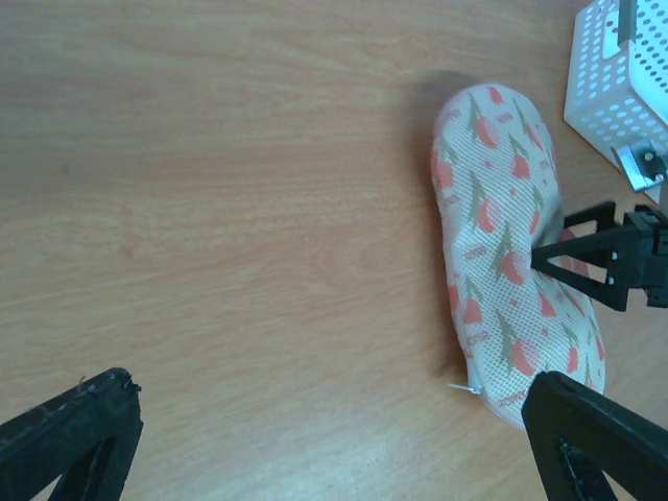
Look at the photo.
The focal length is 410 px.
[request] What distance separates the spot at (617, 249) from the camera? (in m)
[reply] About 0.314 metres.
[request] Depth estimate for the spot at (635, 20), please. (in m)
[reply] About 0.469 metres.
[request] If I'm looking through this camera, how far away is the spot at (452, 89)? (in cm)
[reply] About 41.4 centimetres.
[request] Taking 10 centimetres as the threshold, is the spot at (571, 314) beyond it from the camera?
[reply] Yes.
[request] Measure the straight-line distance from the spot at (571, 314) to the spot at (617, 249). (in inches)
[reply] About 2.6 inches.
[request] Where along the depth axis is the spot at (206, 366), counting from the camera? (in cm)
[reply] About 25.2 centimetres.
